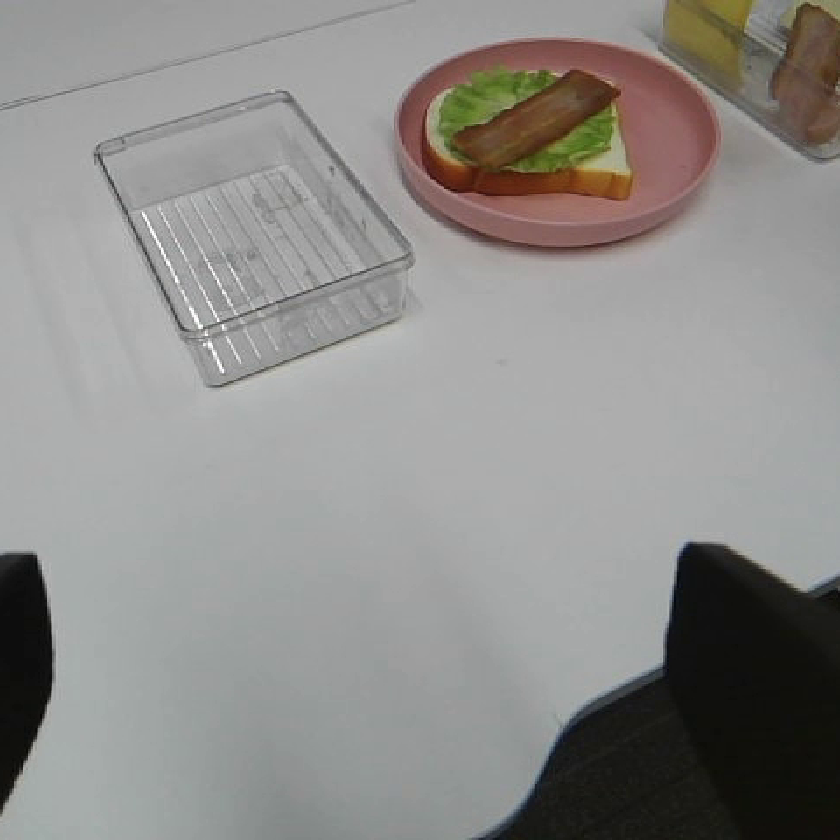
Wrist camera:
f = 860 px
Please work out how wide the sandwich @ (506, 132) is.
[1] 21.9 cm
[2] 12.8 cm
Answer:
[2]
